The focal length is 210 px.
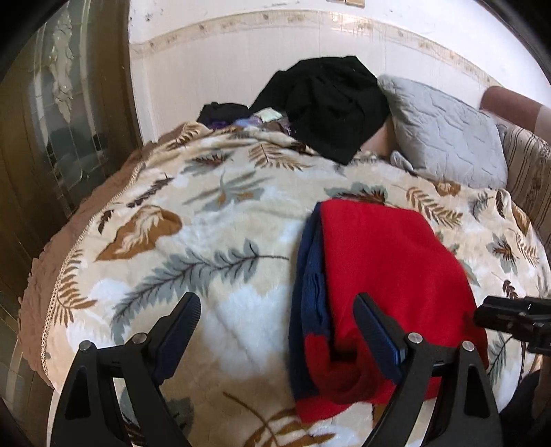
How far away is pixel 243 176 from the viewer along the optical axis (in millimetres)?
410

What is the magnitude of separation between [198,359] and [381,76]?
80.2 cm

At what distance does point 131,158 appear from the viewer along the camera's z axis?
49.1cm

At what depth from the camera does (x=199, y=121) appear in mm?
798

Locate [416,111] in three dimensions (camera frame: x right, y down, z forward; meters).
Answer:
(0.410, -0.364, 0.430)

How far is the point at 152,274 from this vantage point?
0.737 ft

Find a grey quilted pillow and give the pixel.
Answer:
(444, 134)

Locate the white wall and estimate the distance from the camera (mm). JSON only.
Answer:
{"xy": [224, 61], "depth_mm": 687}

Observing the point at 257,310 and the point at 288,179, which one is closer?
the point at 257,310

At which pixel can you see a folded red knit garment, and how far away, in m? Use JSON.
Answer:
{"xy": [390, 274], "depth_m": 0.166}

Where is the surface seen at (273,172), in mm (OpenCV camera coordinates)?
(-2, -133, 419)

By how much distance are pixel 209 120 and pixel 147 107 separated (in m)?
0.491

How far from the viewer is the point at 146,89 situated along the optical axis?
2.501 ft

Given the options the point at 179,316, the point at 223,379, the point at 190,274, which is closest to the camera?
the point at 179,316

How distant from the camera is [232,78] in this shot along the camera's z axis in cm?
74.8

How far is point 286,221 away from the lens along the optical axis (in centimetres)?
30.4

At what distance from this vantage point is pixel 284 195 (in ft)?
1.176

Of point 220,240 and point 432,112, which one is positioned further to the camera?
point 432,112

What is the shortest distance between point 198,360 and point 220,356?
22mm

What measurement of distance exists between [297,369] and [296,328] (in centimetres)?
3.9

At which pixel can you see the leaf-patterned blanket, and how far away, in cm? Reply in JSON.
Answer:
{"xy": [206, 247], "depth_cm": 27.0}
